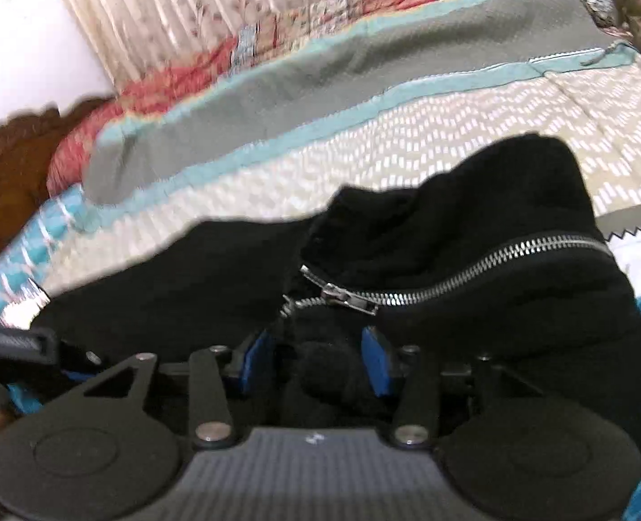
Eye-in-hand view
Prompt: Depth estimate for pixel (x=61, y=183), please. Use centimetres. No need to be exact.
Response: 80 centimetres from the camera.

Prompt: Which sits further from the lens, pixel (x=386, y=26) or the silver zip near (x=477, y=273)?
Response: Pixel (x=386, y=26) is the farther one.

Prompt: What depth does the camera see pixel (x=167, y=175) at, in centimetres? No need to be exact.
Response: I'd say 70 centimetres.

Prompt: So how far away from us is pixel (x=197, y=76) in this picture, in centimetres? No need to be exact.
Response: Roughly 96 centimetres from the viewpoint.

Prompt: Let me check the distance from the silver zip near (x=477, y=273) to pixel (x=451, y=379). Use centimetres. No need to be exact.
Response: My estimate is 6 centimetres.

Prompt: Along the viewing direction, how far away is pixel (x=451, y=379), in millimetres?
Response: 83 millimetres from the camera.

